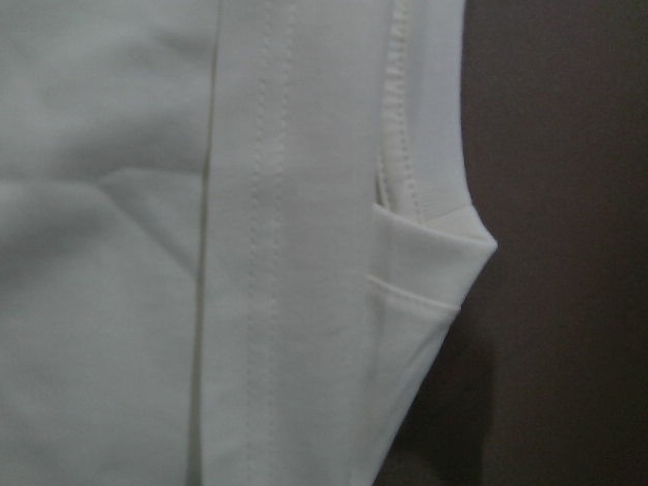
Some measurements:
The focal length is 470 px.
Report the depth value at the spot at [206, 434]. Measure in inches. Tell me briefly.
It's about 5.3 in away.
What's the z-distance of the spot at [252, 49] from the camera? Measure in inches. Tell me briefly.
5.2 in or so.
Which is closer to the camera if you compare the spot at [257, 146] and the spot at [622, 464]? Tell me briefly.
The spot at [257, 146] is the nearer one.
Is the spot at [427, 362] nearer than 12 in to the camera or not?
Yes.
